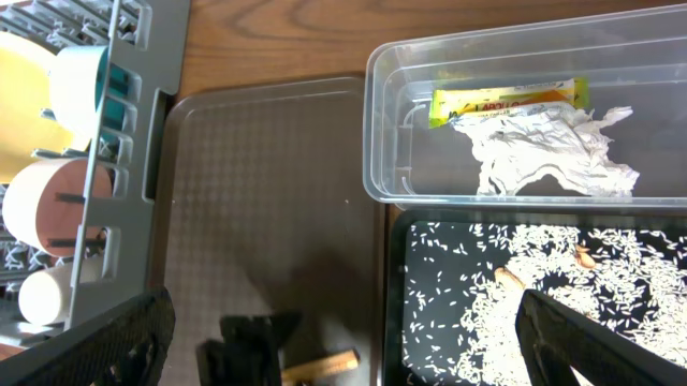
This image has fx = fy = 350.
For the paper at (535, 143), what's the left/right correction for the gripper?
Probably 0.172 metres to the right.

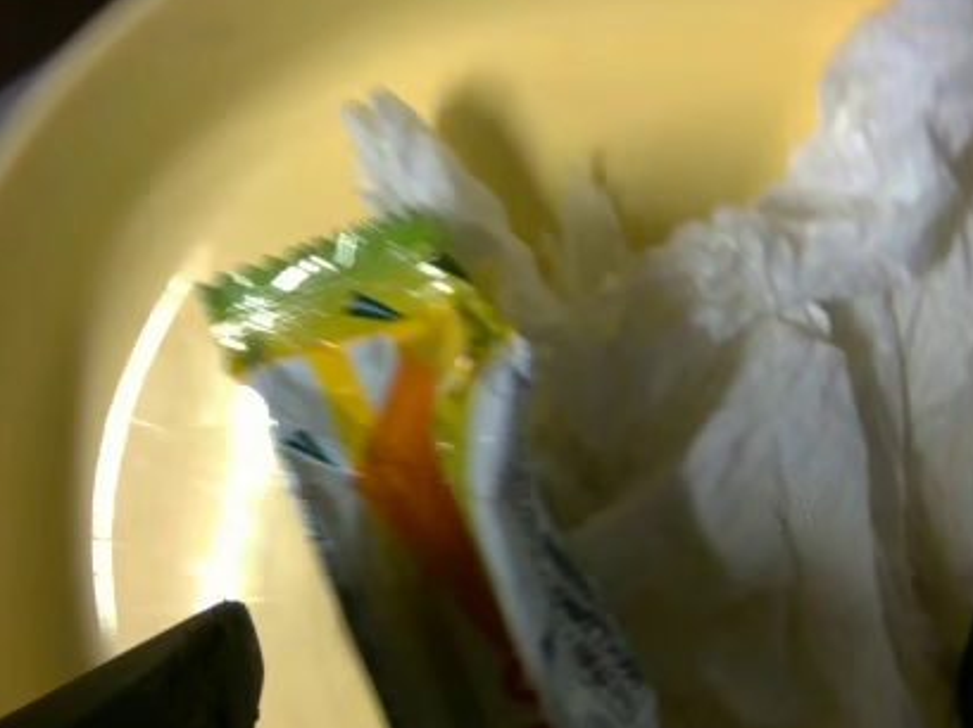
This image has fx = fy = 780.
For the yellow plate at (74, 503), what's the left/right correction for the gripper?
Probably 0.075 metres to the left.

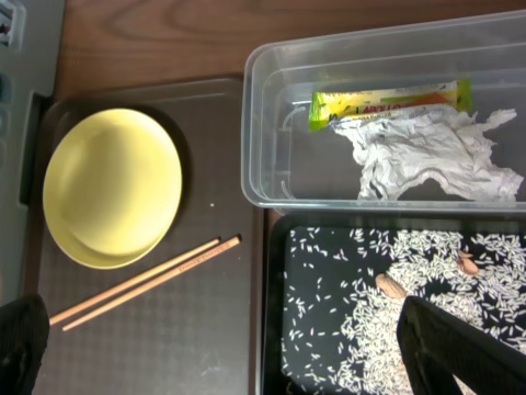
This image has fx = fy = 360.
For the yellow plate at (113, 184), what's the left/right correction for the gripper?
Probably 0.127 metres to the left.

